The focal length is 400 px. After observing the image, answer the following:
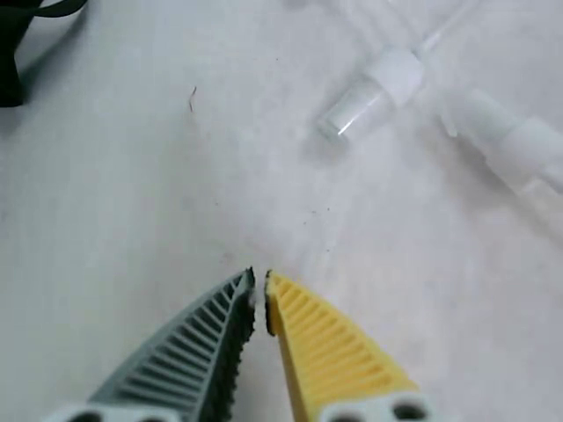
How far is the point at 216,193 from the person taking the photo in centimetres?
18.4

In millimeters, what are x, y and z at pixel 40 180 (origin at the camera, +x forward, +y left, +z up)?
(211, 127, 17)

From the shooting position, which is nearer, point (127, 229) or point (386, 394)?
point (386, 394)

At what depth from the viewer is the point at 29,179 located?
21.3 centimetres

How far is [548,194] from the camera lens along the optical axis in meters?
0.150

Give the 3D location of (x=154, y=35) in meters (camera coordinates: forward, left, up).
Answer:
(0.221, 0.070, 0.098)

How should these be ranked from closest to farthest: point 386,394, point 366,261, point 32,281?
point 386,394 → point 366,261 → point 32,281

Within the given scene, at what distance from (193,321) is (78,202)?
129 millimetres

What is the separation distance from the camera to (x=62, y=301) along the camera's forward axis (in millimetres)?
187

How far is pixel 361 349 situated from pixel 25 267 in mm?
179

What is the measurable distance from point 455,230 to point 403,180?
0.093ft

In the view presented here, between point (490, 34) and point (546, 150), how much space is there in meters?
0.072

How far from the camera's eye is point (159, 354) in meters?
0.091

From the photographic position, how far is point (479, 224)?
153 millimetres

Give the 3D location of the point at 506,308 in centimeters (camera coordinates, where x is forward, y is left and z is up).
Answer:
(14.2, -8.0, -3.4)

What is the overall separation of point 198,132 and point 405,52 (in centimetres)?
10.1

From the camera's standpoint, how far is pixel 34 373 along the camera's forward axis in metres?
0.180

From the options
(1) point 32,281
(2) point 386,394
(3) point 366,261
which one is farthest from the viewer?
(1) point 32,281

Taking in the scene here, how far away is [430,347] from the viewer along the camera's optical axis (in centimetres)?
14.4

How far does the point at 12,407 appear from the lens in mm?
177

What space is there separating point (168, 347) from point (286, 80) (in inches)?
5.53

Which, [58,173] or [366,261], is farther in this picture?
[58,173]
